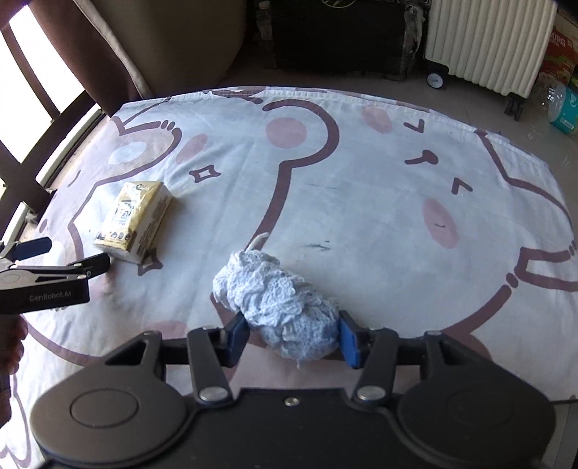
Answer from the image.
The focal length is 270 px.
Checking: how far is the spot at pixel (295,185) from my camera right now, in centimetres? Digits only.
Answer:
22.8
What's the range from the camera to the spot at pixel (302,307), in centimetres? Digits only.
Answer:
12.1
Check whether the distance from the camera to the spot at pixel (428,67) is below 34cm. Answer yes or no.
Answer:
no
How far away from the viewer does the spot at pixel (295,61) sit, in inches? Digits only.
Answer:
23.6
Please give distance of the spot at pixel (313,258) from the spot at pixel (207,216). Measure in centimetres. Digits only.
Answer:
9.8
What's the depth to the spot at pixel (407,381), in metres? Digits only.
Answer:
0.140
